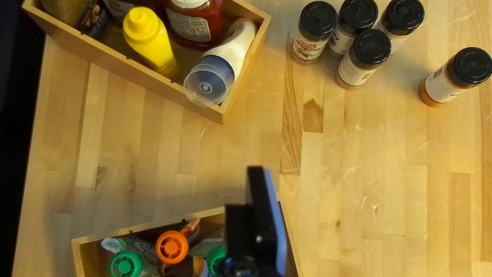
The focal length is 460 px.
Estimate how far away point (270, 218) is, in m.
0.119
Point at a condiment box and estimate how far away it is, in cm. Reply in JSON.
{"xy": [108, 53], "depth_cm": 57.2}
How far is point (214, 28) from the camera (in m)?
0.591
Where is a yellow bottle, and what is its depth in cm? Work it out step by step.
Location: (146, 36)
Opposite edges: (140, 54), (166, 32)
Size in pixels = √((166 − 140)² + (54 − 32)²) = 34 px
Real size ≈ 4.0 cm
Depth = focal length × real size / size in pixels = 460 × 4.0 / 34 = 54.1 cm
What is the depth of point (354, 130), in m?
0.638
